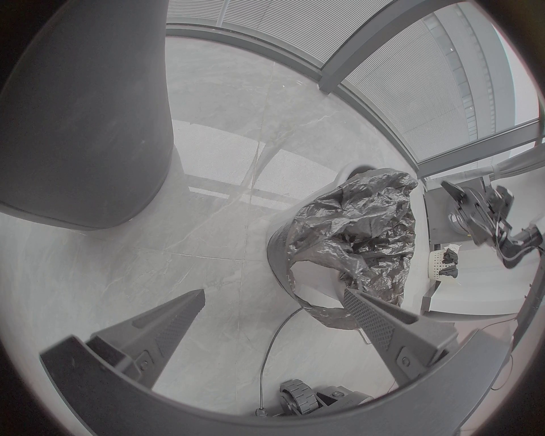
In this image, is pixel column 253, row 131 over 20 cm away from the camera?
Yes.
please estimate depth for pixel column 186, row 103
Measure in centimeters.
Roughly 31.4 cm.
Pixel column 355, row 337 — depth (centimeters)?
Roughly 45.6 cm.
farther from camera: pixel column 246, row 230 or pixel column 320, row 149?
Pixel column 320, row 149.
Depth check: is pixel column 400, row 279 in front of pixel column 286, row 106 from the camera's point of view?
Yes.
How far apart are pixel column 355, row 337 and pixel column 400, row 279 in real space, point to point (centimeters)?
Roughly 49.3 cm.
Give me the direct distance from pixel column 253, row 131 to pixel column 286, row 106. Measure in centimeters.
Roughly 21.5 cm.
